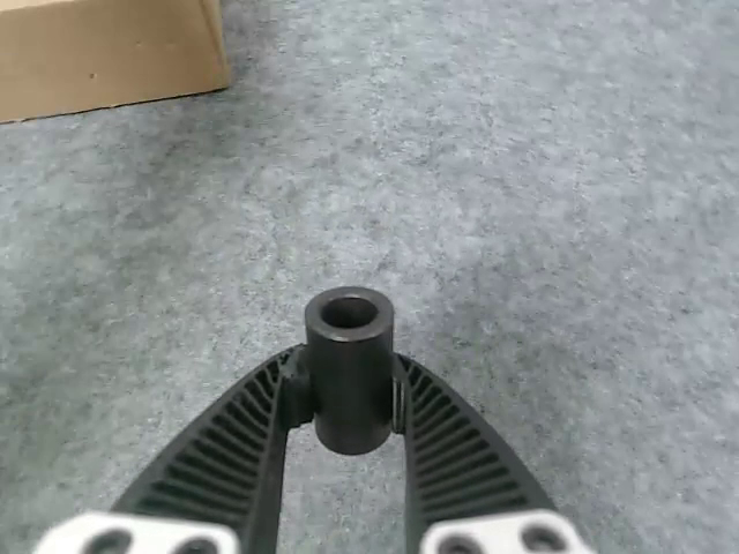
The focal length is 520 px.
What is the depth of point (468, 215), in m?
0.271
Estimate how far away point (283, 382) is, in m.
0.116
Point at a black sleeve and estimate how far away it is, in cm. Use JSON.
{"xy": [349, 357], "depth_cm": 11.1}
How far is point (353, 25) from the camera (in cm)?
33.3
